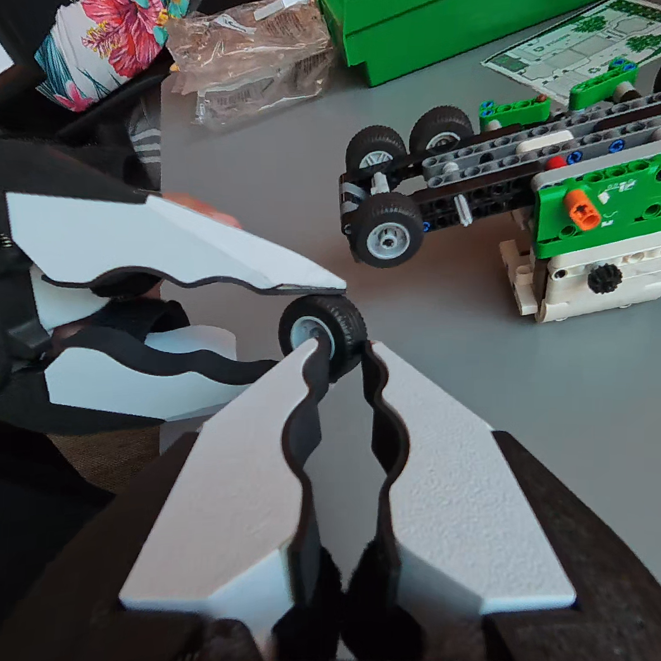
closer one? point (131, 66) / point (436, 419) Point (436, 419), I think.
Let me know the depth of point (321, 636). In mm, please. 169 mm.
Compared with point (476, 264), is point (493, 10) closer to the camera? no
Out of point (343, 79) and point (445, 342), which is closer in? I'd say point (445, 342).
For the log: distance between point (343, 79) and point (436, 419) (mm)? Estimated: 496 mm.
